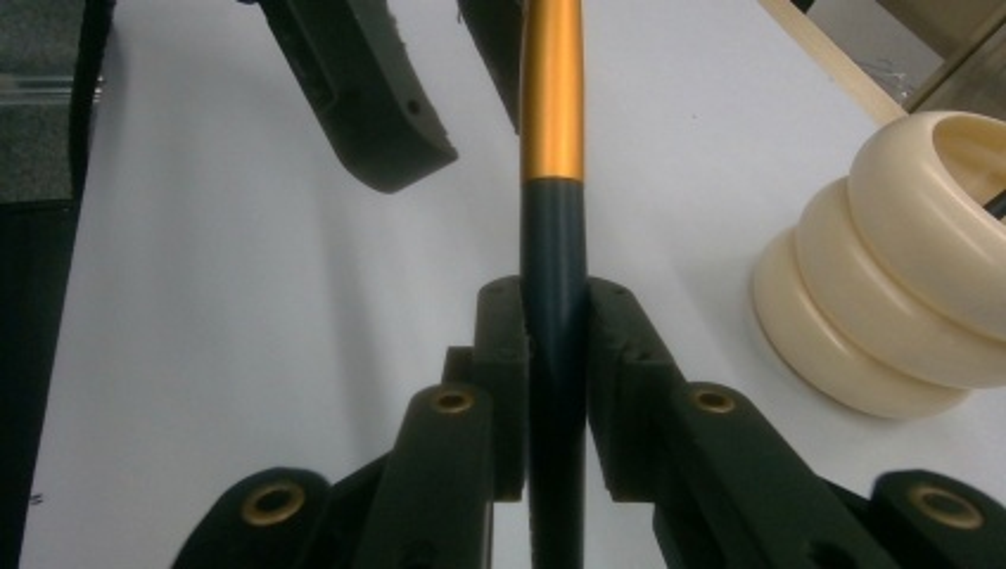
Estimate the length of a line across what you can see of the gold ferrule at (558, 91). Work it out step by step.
Real span ≈ 1.1 cm
Opposite edges: (523, 91), (582, 91)
Apparent span = 582 − 523 = 59 px
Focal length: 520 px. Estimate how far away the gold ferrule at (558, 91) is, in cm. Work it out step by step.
Distance = focal length × real span ÷ apparent span = 520 × 1.1 ÷ 59 = 9.7 cm
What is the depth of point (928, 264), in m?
0.173
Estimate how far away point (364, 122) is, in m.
0.088
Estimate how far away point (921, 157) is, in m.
0.177
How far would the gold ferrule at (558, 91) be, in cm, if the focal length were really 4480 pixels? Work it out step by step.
Distance = focal length × real span ÷ apparent span = 4480 × 1.1 ÷ 59 = 83.5 cm
